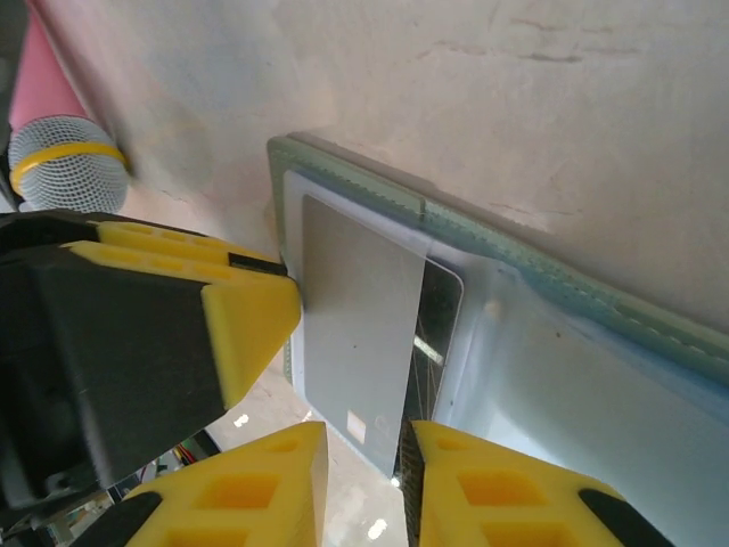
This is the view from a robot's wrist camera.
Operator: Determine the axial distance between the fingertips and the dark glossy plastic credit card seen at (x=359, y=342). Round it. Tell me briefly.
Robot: The dark glossy plastic credit card seen at (x=359, y=342) is 4 cm ahead.
